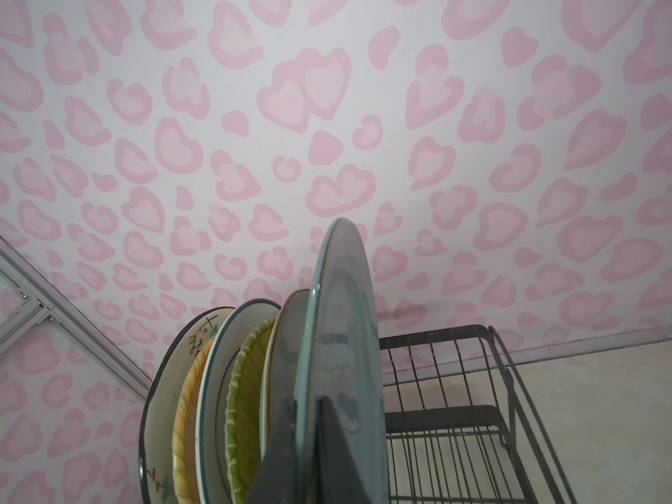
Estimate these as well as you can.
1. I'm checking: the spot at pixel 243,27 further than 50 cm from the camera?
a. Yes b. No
b
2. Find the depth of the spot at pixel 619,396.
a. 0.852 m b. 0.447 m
b
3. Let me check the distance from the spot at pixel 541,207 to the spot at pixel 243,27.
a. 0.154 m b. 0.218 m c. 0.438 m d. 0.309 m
c
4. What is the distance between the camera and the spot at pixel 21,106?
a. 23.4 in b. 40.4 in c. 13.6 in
c
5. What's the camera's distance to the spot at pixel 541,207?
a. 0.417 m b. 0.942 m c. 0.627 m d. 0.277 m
a
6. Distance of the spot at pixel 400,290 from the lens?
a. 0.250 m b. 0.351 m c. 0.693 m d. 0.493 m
d
